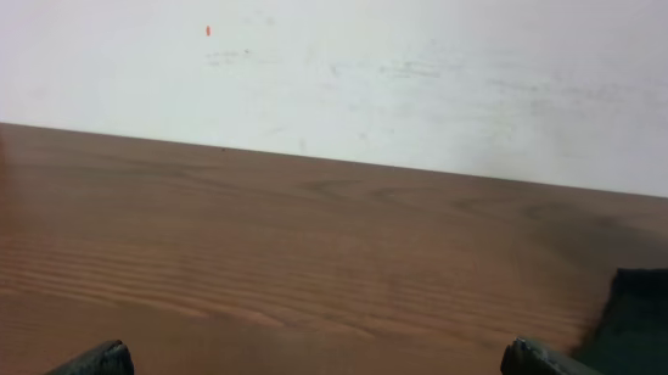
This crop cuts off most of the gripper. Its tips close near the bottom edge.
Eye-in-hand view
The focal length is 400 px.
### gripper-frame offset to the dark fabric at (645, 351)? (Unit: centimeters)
27.6 cm right, 17.2 cm down and 17.8 cm forward

